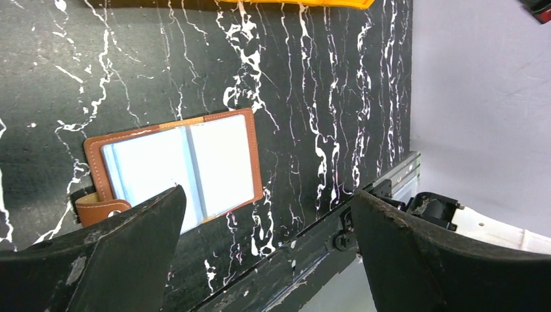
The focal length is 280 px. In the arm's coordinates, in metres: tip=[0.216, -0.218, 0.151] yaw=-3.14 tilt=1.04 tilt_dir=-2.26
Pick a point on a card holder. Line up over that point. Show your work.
Card holder: pixel (98, 204)
Spot straight below the gripper: (155, 164)
Offset right in the image: about -0.048 m
Offset up in the image: about -0.021 m
Image right, in the arm's axes = (cos(yaw), sin(yaw)) = (cos(-3.14), sin(-3.14)) = (-1.000, -0.002)
Image up, in the arm's axes = (-sin(yaw), cos(yaw)) = (0.002, -1.000)
Move = offset right * image right + offset up * image up = -0.048 * (-1.000, -0.002) + (-0.021) * (0.002, -1.000) = (0.048, 0.021) m
Goal = tip + move = (0.216, -0.218) + (0.048, 0.021) = (0.264, -0.197) m
Length of the move = sqrt(0.048^2 + 0.021^2) = 0.052 m
Lined up to begin with (within 0.02 m)? 0.052 >= 0.02, so no
